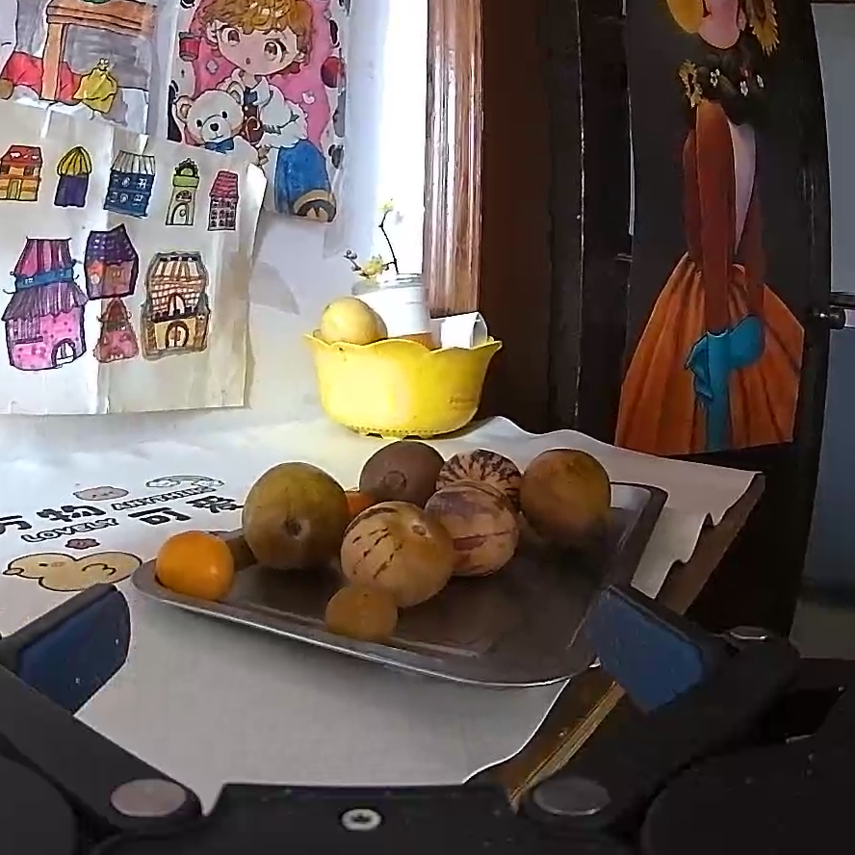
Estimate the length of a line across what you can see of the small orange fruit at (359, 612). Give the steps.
Actual span ≈ 2.7 cm
Opposite edges: (327, 604), (397, 622)
Span in the image = √((397 − 327)² + (622 − 604)²) = 72 px
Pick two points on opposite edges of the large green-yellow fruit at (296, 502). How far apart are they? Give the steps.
Actual span ≈ 5.3 cm
Opposite edges: (296, 462), (296, 569)
Span in the image = 569 − 462 = 107 px
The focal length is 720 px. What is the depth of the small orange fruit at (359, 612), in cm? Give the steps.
Depth = focal length × actual span ÷ span in the image = 720 × 2.7 ÷ 72 = 27.0 cm
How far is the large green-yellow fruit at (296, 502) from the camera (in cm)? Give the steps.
Depth = focal length × actual span ÷ span in the image = 720 × 5.3 ÷ 107 = 35.7 cm
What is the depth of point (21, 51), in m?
0.502
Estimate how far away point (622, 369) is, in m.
1.054
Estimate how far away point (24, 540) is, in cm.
37.0
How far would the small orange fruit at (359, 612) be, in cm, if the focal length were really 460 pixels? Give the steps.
Depth = focal length × actual span ÷ span in the image = 460 × 2.7 ÷ 72 = 17.2 cm
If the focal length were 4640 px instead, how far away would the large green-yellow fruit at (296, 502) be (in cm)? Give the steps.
Depth = focal length × actual span ÷ span in the image = 4640 × 5.3 ÷ 107 = 229.8 cm
